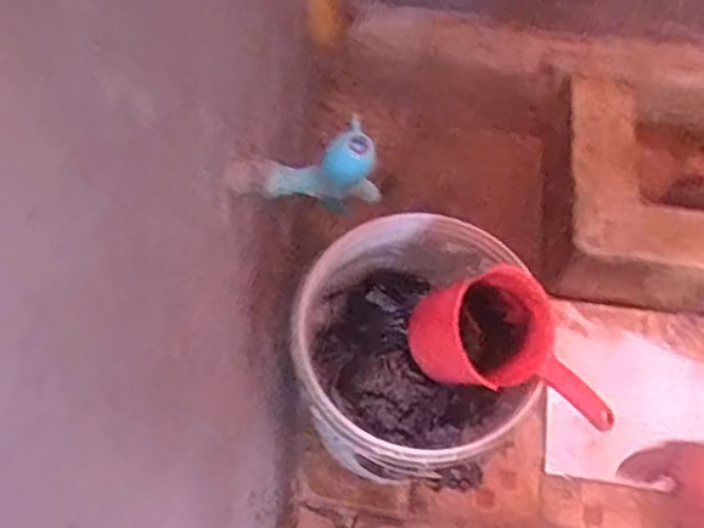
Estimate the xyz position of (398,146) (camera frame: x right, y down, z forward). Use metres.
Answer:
(0.082, -0.209, 1.340)

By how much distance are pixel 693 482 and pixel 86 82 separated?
1.759ft

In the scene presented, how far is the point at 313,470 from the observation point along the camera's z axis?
1200mm

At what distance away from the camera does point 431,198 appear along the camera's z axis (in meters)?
1.39

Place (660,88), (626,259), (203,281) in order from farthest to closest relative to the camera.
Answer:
1. (660,88)
2. (626,259)
3. (203,281)

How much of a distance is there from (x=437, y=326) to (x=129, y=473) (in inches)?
21.04

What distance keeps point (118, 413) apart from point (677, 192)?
1.32 metres

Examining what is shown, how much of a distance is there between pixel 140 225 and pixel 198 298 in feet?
0.52

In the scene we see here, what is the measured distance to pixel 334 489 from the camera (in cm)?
118.6

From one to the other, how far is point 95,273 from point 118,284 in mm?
40

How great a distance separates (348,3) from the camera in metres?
1.24

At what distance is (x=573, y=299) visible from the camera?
1.33 meters

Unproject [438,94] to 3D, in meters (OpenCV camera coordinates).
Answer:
(0.157, -0.310, 1.380)

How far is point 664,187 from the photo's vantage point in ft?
4.81

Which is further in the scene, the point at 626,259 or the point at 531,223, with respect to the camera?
the point at 531,223

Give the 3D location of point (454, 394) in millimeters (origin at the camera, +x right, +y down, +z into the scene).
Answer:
(124, 159, 920)

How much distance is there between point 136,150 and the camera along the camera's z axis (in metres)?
0.40

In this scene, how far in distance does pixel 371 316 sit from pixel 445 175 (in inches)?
18.66

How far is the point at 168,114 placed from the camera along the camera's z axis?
1.464 feet

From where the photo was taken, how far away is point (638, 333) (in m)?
1.30

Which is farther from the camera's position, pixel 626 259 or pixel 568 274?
pixel 568 274

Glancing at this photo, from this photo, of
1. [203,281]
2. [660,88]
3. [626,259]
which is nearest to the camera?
[203,281]
